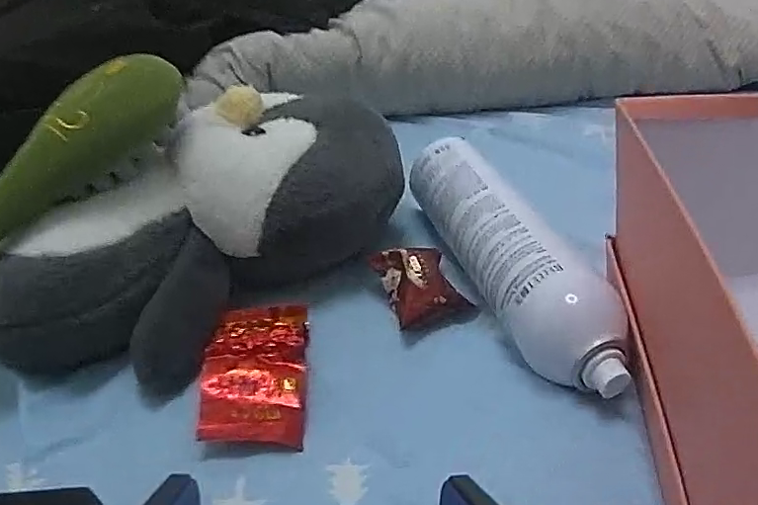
* **the packet grip opening (mm):** 59
